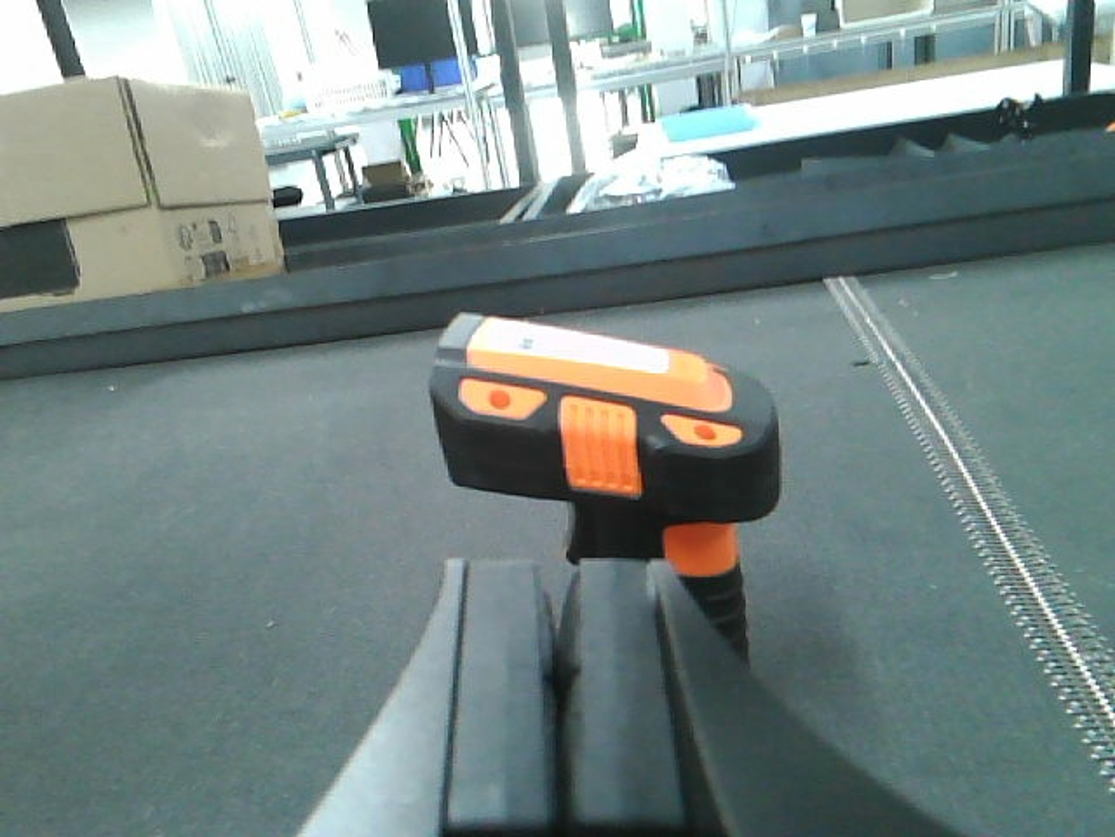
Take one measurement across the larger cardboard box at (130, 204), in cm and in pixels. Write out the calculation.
Real span ~ 22.0 cm
Endpoints: (115, 79), (142, 291)
Span in the image = sqrt((142 - 115)**2 + (291 - 79)**2) = 214 px
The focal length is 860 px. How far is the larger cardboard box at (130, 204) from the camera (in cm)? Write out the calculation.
Depth = focal length * real span / span in the image = 860 * 22.0 / 214 = 88.4 cm
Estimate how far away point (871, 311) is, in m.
0.73
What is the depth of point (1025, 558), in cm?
40.8
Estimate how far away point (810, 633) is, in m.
0.38
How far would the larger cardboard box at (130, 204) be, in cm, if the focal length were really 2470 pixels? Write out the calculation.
Depth = focal length * real span / span in the image = 2470 * 22.0 / 214 = 253.9 cm
